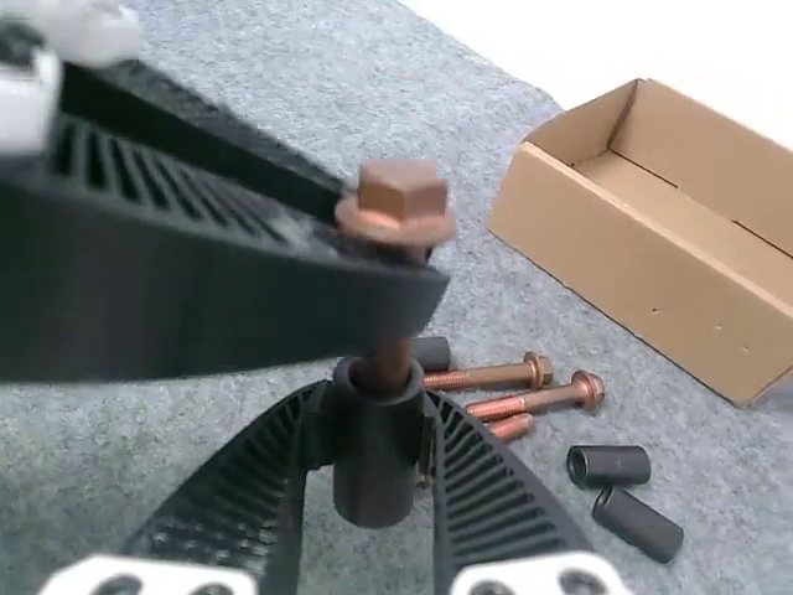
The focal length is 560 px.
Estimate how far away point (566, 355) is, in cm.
31.5
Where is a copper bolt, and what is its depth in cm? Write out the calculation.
Position in the image: (585, 391)
Edge pixels: (479, 401), (603, 388)
Span in the image = √((603 − 479)² + (401 − 388)²) = 125 px
True span ≈ 6.5 cm
Depth = focal length × true span / span in the image = 560 × 6.5 / 125 = 29.1 cm
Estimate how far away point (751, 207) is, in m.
0.43
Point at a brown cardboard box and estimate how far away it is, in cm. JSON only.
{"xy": [646, 198], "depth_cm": 43.8}
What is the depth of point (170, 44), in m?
0.45
